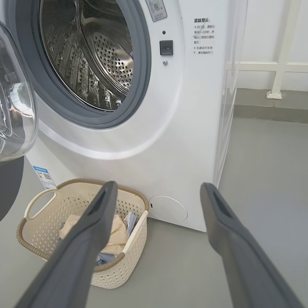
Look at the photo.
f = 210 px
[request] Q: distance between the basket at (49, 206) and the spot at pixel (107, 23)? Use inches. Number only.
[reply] 19.9
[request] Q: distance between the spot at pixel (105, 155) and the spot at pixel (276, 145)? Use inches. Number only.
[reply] 27.9
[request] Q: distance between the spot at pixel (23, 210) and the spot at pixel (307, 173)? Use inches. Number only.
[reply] 37.7
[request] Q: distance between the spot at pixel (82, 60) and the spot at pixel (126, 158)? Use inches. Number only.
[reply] 11.9
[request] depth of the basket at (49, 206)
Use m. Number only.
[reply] 0.536
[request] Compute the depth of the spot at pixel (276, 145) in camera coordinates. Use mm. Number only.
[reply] 861
